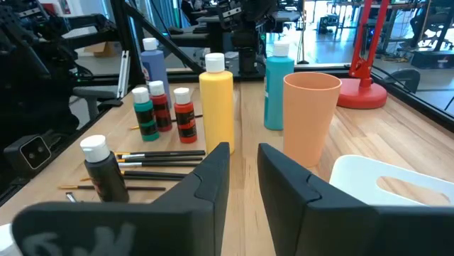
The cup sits 30.5 centimeters from the camera.
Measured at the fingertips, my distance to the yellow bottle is 23.4 centimeters.
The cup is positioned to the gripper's right.
